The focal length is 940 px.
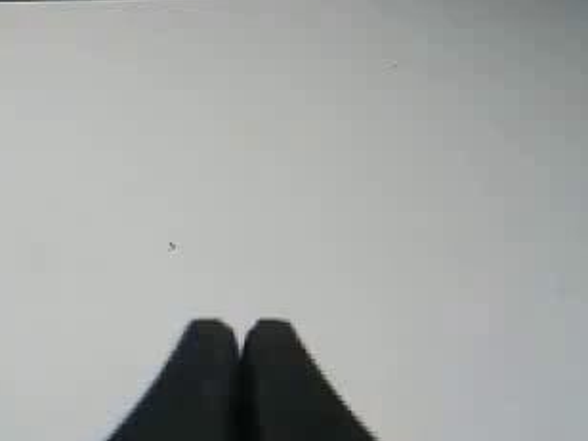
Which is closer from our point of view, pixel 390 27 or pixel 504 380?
pixel 504 380

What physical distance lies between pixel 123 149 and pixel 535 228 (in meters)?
0.210

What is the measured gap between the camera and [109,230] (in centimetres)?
43.5

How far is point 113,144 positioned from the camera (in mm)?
496

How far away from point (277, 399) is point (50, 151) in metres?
0.417

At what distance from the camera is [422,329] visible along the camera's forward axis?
0.389 metres

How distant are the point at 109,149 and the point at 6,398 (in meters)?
0.175

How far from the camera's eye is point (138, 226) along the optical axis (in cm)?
43.9

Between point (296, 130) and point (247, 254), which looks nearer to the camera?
point (247, 254)

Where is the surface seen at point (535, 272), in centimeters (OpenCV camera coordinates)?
(10.5, 2.2, 42.2)

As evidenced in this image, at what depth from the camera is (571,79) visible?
57.0 cm

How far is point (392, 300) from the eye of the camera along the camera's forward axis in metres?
0.404

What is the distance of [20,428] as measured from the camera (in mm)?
340

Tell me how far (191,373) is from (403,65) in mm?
499

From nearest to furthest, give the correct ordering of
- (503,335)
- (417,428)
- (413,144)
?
(417,428) → (503,335) → (413,144)

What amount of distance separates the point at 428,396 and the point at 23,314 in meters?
0.166

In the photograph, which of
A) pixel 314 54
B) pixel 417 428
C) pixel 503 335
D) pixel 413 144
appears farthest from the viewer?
pixel 314 54

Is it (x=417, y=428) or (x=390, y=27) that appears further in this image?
(x=390, y=27)

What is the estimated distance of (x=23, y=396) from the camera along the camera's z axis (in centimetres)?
35.2

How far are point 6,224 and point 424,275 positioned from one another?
0.637 ft

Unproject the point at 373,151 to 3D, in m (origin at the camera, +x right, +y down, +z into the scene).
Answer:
(0.042, -0.036, 0.497)

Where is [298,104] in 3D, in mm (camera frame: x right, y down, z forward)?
(3, -67, 536)

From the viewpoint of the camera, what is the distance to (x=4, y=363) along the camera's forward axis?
36.5 centimetres
